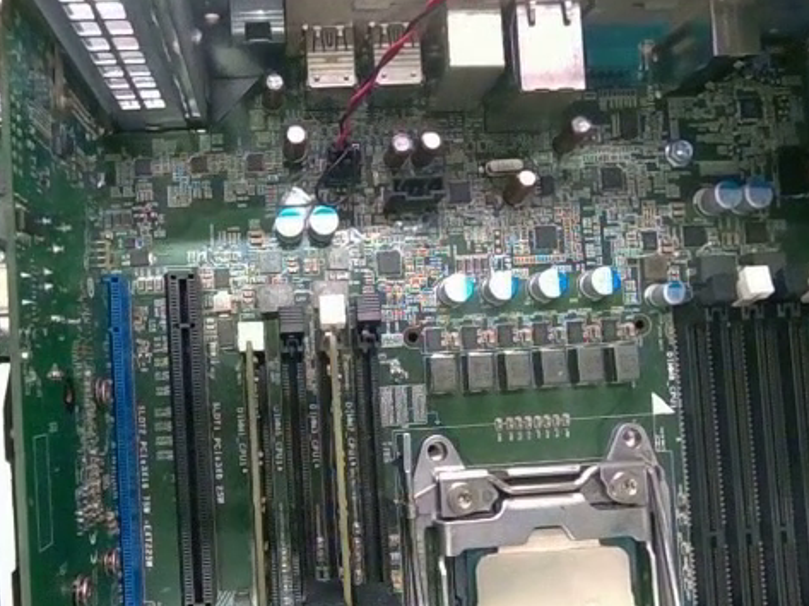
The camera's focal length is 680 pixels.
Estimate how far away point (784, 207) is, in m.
0.197
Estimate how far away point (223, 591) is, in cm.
18.6
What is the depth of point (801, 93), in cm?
20.0
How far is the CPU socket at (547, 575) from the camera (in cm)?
19.0
